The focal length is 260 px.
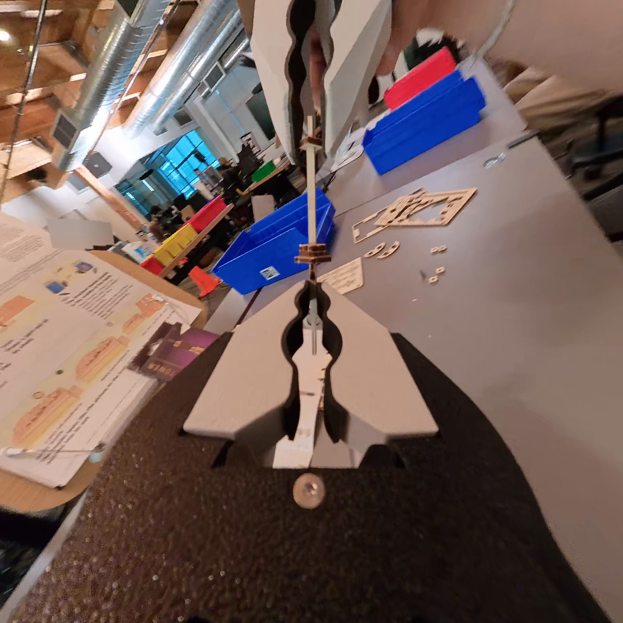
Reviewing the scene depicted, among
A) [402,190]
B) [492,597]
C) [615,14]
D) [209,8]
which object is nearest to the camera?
[492,597]

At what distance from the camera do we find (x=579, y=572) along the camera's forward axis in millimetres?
140

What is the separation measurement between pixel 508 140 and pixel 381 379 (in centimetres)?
64.4

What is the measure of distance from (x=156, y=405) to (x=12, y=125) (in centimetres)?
680.6

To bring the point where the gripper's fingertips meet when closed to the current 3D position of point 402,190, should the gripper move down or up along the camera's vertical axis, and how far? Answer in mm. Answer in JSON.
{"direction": "up", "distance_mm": 266}

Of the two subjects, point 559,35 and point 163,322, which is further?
point 163,322

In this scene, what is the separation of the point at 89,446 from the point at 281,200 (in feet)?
12.188

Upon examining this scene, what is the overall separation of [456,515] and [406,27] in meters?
0.253

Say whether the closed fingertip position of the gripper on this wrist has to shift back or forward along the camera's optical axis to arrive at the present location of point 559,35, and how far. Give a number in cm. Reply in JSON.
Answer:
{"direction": "forward", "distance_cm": 3.0}

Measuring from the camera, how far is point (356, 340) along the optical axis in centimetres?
9.4

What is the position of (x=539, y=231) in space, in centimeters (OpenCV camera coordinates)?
(27.0, -9.4, 31.0)

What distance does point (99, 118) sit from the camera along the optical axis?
420.2 centimetres

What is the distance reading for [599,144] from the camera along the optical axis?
126.0cm

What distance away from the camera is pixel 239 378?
0.079 metres

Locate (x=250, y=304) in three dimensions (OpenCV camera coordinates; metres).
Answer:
(-0.153, -0.017, 0.652)

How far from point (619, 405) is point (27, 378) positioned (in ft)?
1.951

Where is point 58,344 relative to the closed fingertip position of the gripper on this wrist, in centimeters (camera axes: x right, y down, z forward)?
(-35.6, 6.1, 21.5)

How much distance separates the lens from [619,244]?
2.805ft

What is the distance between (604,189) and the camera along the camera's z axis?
1083mm

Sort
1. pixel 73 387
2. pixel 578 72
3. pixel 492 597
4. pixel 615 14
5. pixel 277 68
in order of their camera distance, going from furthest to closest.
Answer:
pixel 73 387 → pixel 578 72 → pixel 615 14 → pixel 277 68 → pixel 492 597

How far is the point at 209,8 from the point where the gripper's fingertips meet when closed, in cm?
670.1

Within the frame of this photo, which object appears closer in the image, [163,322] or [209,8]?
[163,322]

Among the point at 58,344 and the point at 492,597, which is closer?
the point at 492,597

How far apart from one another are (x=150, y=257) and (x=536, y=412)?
2.013m

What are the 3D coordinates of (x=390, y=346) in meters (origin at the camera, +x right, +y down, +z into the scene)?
(0.028, 0.012, 0.091)

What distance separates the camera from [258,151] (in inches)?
175.36

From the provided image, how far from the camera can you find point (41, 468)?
0.301 m
